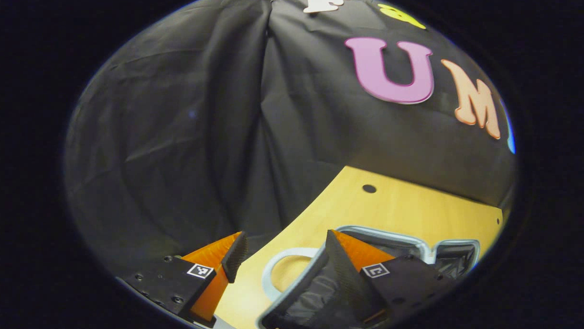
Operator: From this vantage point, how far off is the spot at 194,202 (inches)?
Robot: About 19.3 inches
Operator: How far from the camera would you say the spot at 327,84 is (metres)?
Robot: About 0.481 metres
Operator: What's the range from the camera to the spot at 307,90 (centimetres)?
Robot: About 53.5 centimetres
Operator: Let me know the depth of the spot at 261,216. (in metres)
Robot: About 0.710 metres
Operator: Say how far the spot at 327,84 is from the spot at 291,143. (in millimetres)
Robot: About 323 millimetres
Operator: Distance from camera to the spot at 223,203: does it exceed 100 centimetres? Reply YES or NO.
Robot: NO
